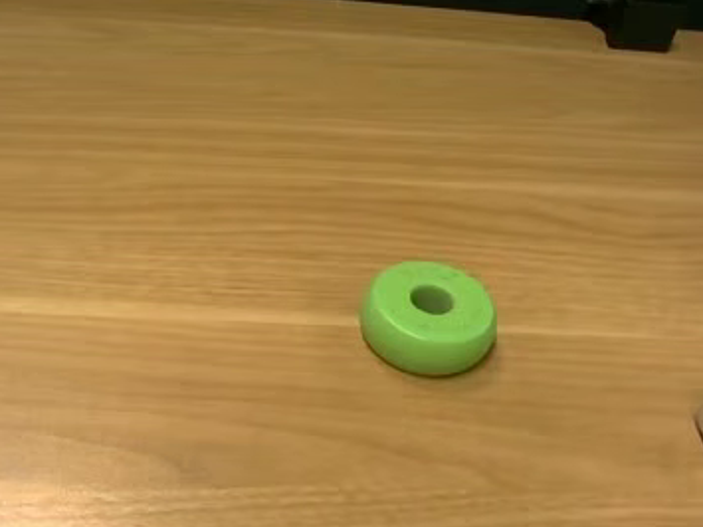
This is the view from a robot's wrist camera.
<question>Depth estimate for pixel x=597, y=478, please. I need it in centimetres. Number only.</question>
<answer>27.0</answer>
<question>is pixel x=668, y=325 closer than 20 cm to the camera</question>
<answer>no</answer>
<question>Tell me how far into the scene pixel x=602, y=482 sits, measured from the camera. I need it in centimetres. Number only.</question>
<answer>26.9</answer>
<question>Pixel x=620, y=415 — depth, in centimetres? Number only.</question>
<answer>29.7</answer>
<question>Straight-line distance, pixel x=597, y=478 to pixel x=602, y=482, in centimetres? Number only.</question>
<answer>0.2</answer>
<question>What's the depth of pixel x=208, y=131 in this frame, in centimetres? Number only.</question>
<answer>41.7</answer>
